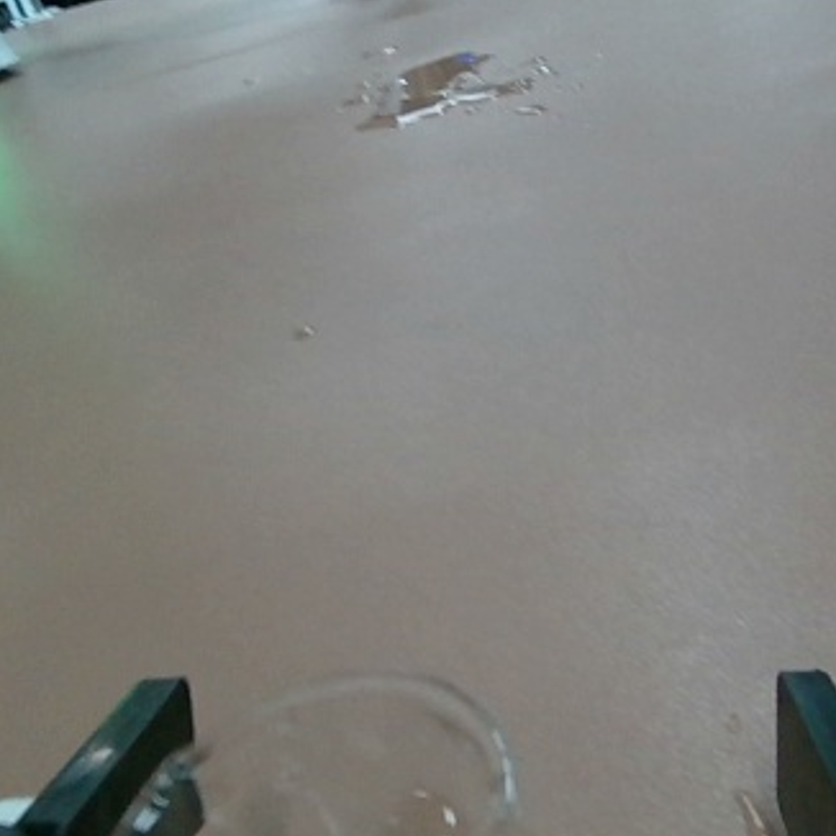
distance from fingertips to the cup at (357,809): 0.05 m
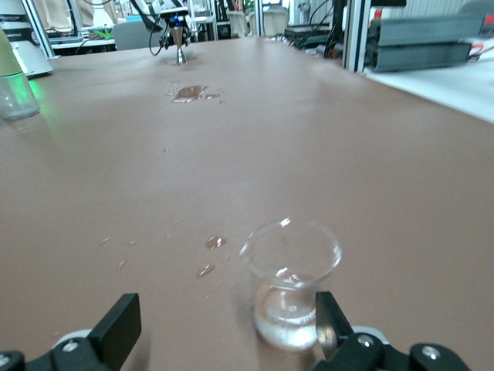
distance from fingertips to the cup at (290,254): 0.09 m
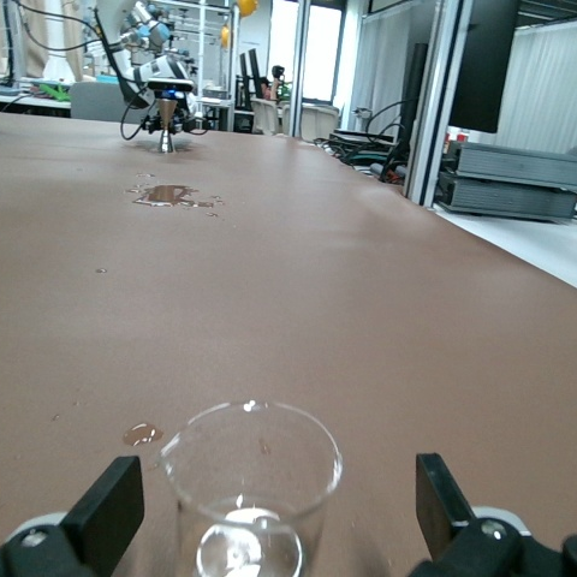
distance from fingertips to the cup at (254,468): 0.05 m
